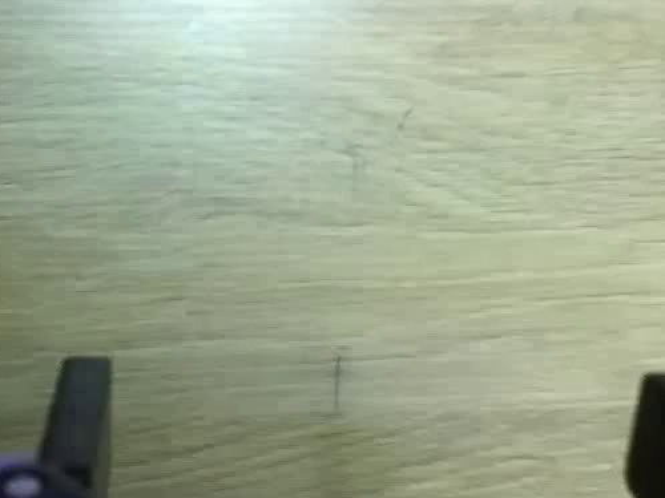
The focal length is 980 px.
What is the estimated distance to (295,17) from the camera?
28.9 cm

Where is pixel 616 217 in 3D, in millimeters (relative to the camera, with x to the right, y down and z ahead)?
(86, -9, 321)

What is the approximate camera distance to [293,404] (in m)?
0.302

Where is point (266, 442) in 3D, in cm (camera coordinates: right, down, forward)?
(-2.0, 6.0, 30.1)

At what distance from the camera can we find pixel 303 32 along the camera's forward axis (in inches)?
11.41

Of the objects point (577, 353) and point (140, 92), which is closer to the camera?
point (140, 92)

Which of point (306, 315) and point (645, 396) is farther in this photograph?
point (306, 315)

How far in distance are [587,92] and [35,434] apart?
196mm

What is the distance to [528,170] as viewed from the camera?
312 millimetres

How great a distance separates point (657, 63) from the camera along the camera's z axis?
0.318 meters

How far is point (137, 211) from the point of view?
11.14 inches

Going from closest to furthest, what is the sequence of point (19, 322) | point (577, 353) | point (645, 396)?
point (645, 396) → point (19, 322) → point (577, 353)

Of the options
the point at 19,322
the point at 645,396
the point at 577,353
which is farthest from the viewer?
the point at 577,353

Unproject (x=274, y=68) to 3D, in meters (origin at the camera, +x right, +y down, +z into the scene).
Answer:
(-0.017, -0.052, 0.289)

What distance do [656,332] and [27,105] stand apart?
207 mm

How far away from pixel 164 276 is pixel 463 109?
102 mm

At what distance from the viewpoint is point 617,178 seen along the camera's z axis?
32.0cm

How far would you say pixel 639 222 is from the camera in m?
0.323

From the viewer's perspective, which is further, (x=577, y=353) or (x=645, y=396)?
(x=577, y=353)

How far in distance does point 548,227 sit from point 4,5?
0.575 feet

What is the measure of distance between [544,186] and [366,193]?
0.182 ft

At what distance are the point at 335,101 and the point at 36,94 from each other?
0.087m

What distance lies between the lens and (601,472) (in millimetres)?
330
